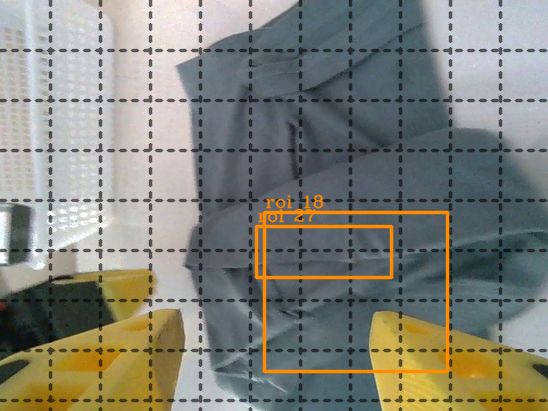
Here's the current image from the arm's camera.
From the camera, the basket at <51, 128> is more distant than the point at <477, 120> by 18 cm.
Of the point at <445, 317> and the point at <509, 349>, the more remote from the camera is the point at <445, 317>.
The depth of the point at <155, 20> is 37 cm.
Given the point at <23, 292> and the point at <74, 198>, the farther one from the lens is the point at <74, 198>.
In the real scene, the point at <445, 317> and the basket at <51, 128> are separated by 41 cm, point to point.
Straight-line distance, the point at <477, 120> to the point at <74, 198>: 42 cm.
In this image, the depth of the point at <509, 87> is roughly 18 cm.
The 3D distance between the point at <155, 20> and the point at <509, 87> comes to 35 cm.
